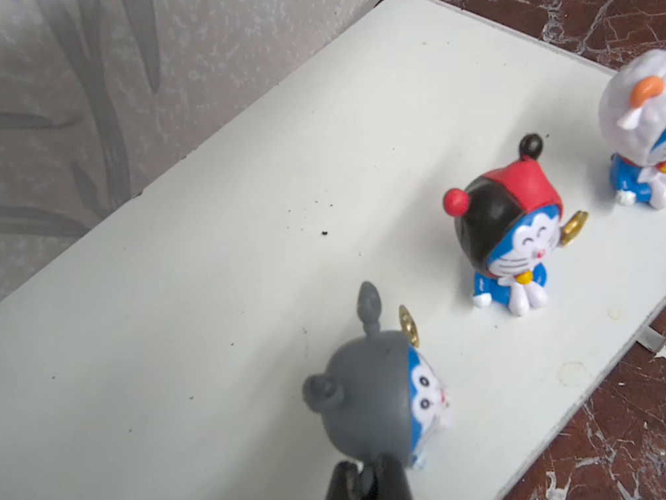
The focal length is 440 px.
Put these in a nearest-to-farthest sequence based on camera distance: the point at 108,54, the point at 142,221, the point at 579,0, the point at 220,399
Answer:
1. the point at 220,399
2. the point at 142,221
3. the point at 108,54
4. the point at 579,0

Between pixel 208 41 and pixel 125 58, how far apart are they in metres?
0.083

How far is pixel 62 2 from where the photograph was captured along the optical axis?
0.352m

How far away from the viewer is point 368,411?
96mm

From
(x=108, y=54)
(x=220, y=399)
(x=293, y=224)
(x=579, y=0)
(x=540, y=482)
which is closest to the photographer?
(x=220, y=399)

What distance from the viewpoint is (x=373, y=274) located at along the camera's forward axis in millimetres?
162

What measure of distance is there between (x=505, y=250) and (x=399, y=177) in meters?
0.076

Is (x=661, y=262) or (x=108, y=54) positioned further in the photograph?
(x=108, y=54)

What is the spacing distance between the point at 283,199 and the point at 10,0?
28.5 cm

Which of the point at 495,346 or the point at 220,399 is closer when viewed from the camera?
the point at 495,346

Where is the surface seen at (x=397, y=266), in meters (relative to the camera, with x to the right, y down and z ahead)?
(0.024, 0.005, 0.160)

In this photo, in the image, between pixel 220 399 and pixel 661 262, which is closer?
pixel 661 262

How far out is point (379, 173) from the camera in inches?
7.28

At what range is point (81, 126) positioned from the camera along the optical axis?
1.290 ft

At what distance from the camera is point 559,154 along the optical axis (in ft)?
0.523

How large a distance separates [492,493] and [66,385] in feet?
0.525

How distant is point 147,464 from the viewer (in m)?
0.155

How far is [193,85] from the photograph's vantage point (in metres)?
0.453

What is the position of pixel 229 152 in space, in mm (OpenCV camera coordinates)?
(-50, -45, 223)

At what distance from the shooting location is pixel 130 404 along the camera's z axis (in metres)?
0.169

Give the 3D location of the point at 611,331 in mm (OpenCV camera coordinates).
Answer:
(83, 23, 125)

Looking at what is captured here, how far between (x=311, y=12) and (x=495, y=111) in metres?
0.418

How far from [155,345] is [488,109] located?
0.162m
